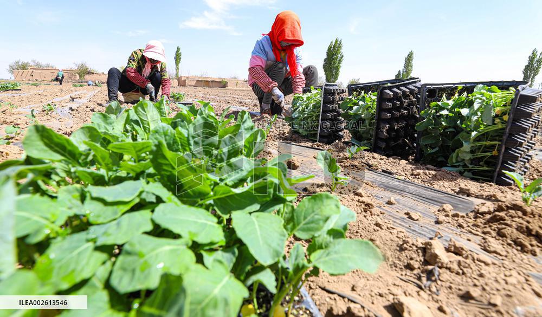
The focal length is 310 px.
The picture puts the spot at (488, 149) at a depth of 5.5 ft.
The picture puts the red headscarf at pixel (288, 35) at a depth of 8.9 ft.
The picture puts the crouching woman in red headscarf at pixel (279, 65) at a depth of 10.2 ft.
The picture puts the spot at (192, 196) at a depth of 3.0 ft.
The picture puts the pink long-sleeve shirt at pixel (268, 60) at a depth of 10.0 ft.
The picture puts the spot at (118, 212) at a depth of 2.7 ft.
